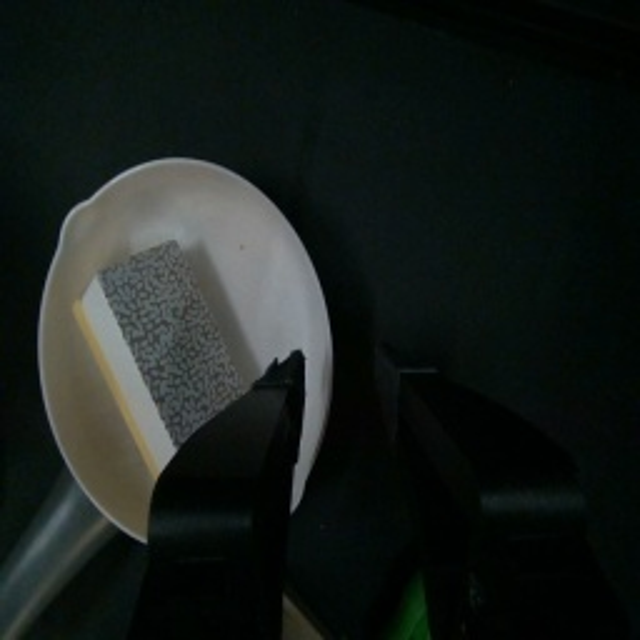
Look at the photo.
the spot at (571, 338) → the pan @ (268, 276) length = 13.4 cm.
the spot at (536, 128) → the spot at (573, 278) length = 5.2 cm.
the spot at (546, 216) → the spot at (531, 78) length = 4.5 cm.
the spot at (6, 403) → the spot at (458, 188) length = 22.2 cm.
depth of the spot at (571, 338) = 17.1 cm.
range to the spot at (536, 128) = 16.8 cm.
